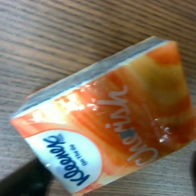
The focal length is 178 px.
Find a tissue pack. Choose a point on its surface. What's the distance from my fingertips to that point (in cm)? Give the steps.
Where the fingertips would meet: at (121, 161), depth ~ 9.5 cm
Tissue pack: at (112, 120), depth ~ 7.2 cm
Ahead = object depth - fingertip depth = 7.2 - 9.5 = -2.3 cm
Right of the fingertips ~ -0.3 cm
Down from the fingertips ~ -2.5 cm
Distance = sqrt(ahead**2 + right**2 + down**2) = sqrt((-2.3)**2 + (-0.3)**2 + (-2.5)**2) = 3.4 cm
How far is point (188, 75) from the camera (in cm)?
10.7
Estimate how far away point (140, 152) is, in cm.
8.0
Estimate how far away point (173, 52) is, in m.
0.069
